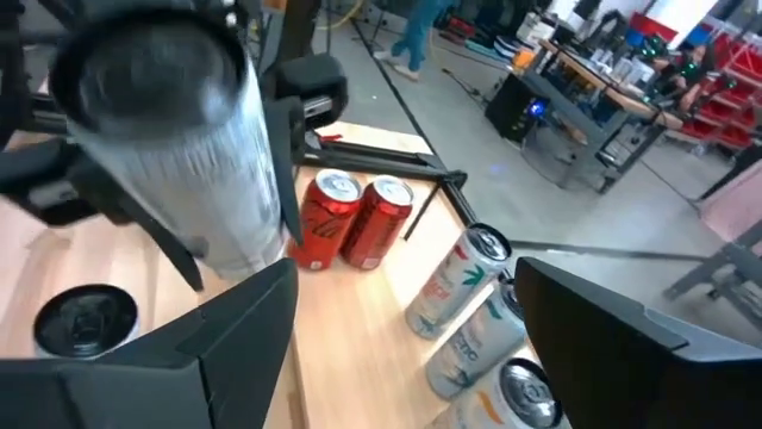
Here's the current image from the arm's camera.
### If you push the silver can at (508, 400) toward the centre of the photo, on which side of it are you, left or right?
right

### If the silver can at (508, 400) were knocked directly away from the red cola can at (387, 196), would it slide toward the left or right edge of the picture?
right

